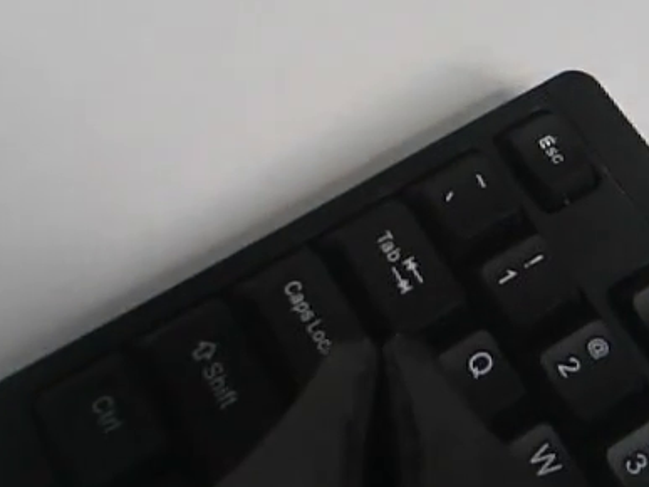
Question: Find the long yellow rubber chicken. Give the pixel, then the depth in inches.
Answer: I can't spot any long yellow rubber chicken.

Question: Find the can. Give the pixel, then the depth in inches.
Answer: There isn't a can in this view.

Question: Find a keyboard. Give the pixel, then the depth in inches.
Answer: column 552, row 157, 6 in

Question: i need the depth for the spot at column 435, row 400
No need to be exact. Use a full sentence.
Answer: The estimated depth of the spot at column 435, row 400 from the camera is 4 in.

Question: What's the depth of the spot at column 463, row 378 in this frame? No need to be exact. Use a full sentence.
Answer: The camera is separated from the spot at column 463, row 378 by 6 in.

